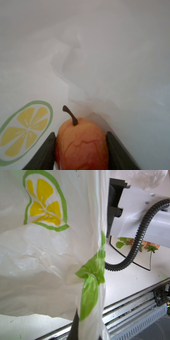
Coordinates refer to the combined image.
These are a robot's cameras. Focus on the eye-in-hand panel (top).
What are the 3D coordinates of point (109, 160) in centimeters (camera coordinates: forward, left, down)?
(7.9, -1.9, 5.7)

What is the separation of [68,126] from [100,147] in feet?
0.101

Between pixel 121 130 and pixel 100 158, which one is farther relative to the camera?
pixel 121 130

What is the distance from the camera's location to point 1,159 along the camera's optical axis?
0.130 m

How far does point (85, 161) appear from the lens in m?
0.070

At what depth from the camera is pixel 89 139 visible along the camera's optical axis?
0.077 meters

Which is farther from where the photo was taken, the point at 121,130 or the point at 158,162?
the point at 121,130

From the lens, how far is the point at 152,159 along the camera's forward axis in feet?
0.253

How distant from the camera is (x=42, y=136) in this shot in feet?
0.508

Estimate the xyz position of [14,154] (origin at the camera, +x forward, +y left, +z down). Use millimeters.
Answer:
(136, 103, 95)

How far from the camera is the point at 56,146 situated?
83 mm

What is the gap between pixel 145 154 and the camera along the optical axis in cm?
8.1

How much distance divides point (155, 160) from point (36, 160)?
86 mm

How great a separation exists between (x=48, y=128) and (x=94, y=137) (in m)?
0.111

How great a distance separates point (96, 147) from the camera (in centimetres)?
7.6
